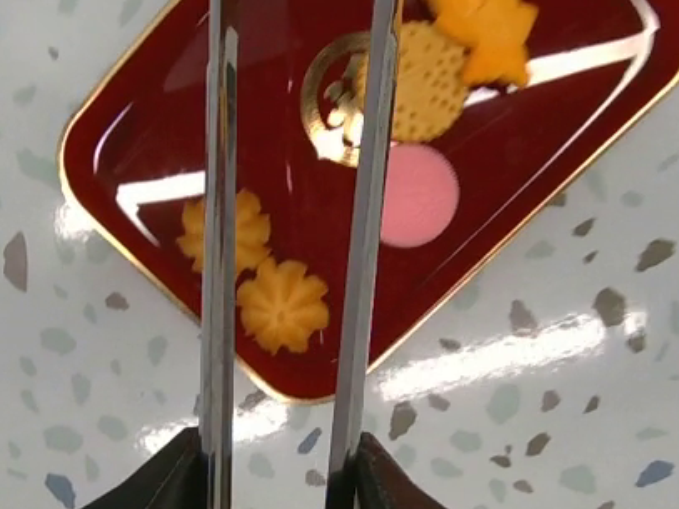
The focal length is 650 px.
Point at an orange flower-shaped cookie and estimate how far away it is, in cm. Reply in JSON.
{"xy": [282, 309], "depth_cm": 29.1}
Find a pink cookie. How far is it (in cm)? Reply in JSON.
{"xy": [421, 177], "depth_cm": 28.2}
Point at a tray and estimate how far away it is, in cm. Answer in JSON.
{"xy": [616, 30], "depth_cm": 27.3}
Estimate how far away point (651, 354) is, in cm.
30.6
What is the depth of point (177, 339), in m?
0.311
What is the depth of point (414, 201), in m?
0.284
